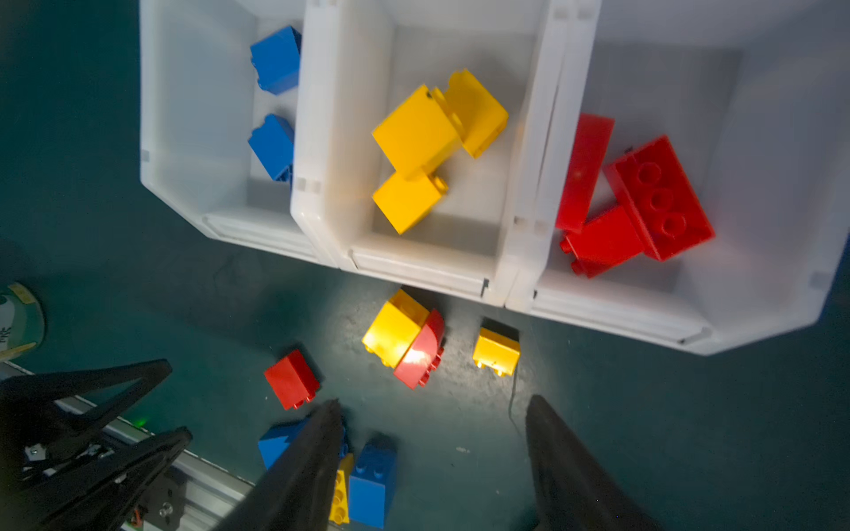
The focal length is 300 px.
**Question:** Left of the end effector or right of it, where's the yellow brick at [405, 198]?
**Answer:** I'm going with left.

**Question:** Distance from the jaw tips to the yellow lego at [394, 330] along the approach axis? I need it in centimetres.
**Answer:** Estimated 11.0 centimetres.

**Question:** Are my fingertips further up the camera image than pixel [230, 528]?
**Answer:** Yep.

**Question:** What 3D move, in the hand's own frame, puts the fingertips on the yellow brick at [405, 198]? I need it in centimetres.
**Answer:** Go 1.1 centimetres to the left, 2.6 centimetres up and 13.2 centimetres forward.

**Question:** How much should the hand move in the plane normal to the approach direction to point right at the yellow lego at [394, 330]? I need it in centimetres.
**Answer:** In the end effector's frame, pointing the fingers straight at the yellow lego at [394, 330] calls for a shift of 2.2 centimetres to the left and 6.2 centimetres down.

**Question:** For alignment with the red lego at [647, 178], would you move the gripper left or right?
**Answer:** Right!

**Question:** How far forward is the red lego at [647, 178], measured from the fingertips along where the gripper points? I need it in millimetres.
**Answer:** About 117 millimetres.

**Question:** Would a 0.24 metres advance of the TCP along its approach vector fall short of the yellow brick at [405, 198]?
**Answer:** Nope

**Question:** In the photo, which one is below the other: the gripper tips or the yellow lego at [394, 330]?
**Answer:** In the photo, the gripper tips are below the yellow lego at [394, 330].

